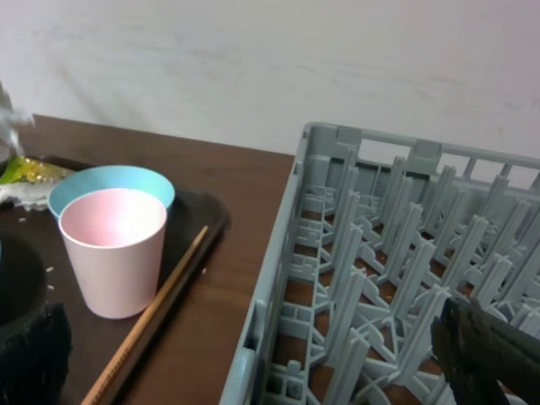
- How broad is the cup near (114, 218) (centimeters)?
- 6.2 centimeters
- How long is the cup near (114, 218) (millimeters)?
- 99 millimeters
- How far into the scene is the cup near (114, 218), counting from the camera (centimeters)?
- 30.4 centimeters
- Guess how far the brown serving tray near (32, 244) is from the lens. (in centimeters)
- 36.1 centimeters
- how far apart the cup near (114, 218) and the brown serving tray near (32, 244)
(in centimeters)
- 11.9 centimeters
